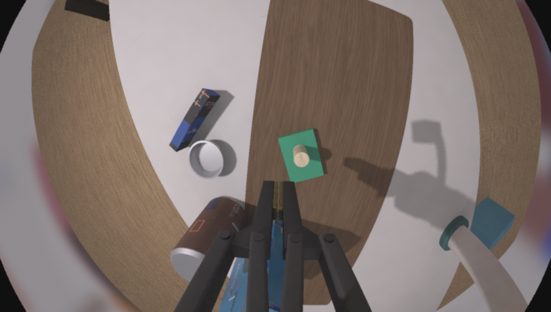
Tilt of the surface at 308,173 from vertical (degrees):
90
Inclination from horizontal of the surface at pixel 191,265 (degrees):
0
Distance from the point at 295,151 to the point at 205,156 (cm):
12.9
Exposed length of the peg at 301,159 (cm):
3.8
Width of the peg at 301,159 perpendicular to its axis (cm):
1.6
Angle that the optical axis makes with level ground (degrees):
74
